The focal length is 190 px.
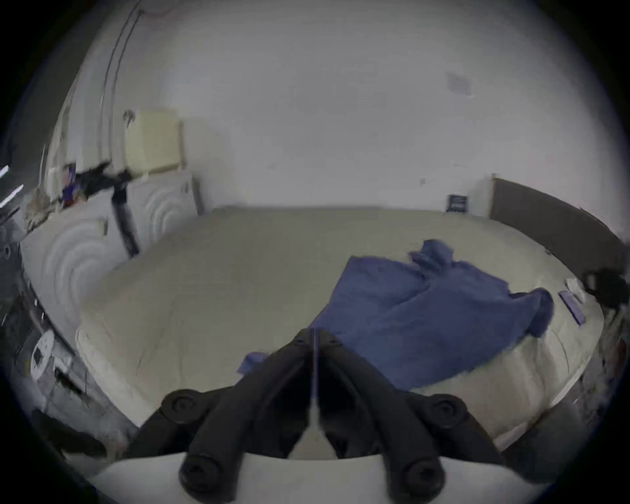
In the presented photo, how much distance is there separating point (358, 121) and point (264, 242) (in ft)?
2.983

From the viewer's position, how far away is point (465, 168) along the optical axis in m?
0.911

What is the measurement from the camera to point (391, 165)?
39.64 inches

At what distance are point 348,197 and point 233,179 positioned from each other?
0.803 metres

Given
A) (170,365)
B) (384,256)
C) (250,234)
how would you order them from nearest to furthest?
(170,365), (384,256), (250,234)

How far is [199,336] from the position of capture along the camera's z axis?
280mm

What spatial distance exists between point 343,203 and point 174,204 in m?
1.083

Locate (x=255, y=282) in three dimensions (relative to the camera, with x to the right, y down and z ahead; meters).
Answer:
(-0.141, 0.070, 0.423)

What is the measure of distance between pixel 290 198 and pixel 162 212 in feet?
2.696

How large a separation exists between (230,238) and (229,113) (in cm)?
96.9

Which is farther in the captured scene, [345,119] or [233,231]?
[345,119]

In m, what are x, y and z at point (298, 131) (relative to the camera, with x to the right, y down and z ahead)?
(-0.106, -0.742, 0.978)

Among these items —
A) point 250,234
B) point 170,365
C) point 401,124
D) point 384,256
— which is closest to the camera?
point 170,365

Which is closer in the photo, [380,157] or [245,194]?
[380,157]

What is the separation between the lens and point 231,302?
36.0cm

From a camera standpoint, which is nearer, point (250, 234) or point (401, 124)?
point (250, 234)

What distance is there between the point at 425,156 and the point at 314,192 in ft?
2.498

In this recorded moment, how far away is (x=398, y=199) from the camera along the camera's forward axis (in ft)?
3.603

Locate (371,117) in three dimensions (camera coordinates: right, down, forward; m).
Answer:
(0.336, -0.806, 0.886)

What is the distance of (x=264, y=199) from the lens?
1.211 m

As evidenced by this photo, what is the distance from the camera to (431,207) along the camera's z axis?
3.544 ft

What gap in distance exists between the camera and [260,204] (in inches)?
48.42

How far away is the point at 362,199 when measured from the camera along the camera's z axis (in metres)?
1.132
